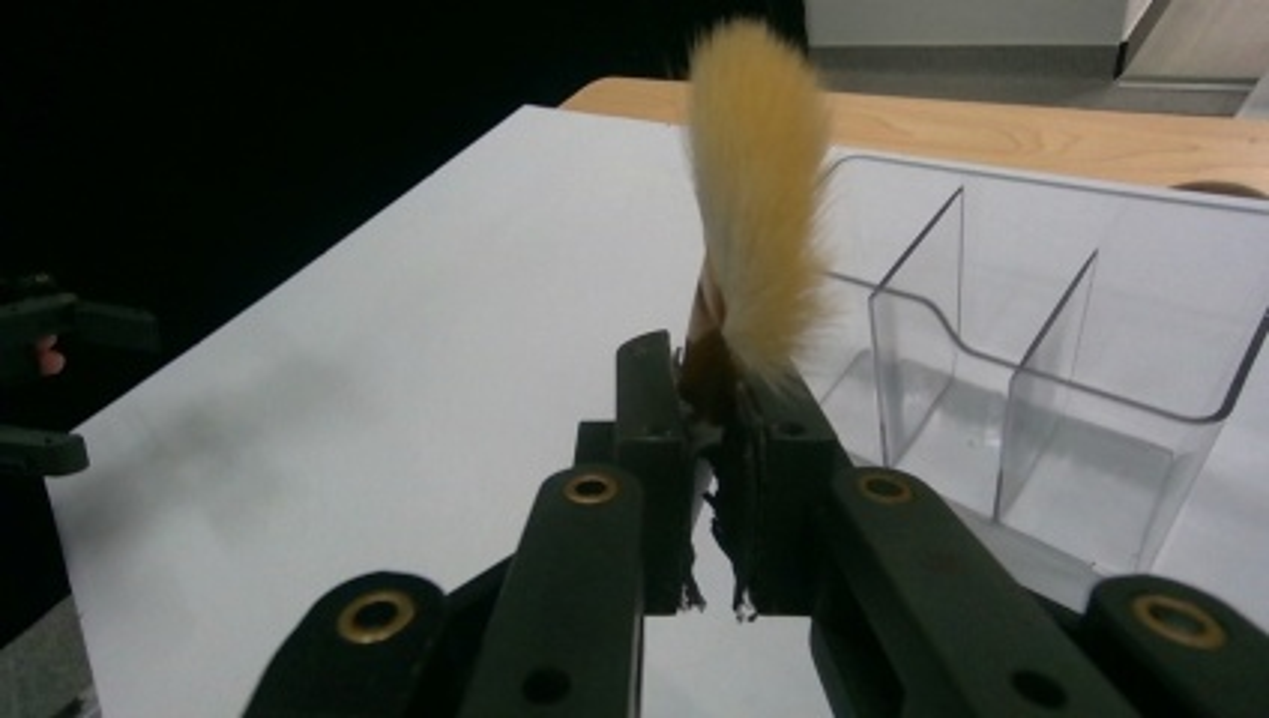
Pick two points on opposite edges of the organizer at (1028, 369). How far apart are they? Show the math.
Actual size ≈ 12.4 cm
Edge pixels: (1012, 548), (1055, 180)
Apparent size = √((1055 - 1012)² + (548 - 180)²) = 371 px
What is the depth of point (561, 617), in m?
0.054
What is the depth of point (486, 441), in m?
0.345
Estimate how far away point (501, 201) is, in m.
0.523
